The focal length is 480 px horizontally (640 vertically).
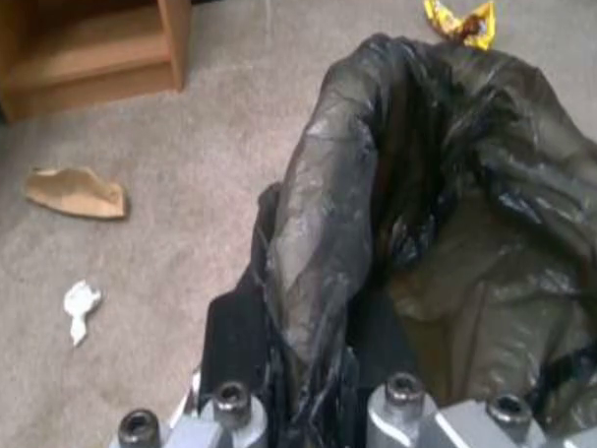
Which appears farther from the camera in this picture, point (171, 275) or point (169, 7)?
point (169, 7)

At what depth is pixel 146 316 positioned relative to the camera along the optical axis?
697mm

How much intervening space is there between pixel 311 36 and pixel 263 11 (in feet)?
0.549

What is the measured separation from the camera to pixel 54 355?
669mm

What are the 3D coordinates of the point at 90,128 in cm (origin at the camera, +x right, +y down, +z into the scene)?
(-43.3, -14.8, 98.3)

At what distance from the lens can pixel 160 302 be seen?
710 millimetres

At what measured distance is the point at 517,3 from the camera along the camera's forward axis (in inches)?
44.23

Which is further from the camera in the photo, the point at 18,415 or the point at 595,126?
the point at 595,126

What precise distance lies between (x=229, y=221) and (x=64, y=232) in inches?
11.54

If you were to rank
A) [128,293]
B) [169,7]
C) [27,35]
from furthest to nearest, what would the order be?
[27,35] > [169,7] > [128,293]

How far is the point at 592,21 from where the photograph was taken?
1.048m

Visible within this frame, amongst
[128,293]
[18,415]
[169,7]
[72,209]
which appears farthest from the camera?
[169,7]

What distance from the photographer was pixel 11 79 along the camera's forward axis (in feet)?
3.278

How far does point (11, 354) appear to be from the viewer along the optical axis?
2.212 ft

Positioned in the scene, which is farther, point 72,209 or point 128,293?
point 72,209

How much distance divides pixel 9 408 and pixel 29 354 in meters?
0.066

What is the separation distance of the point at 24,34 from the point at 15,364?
0.683m

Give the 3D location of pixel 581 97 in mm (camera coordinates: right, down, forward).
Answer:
(482, -160, 899)

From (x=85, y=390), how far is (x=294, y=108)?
552mm

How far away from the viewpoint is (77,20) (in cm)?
114.0

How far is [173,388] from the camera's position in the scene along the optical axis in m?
0.623

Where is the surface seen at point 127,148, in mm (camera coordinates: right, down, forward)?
(-338, -111, 936)

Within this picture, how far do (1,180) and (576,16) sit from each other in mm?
1179
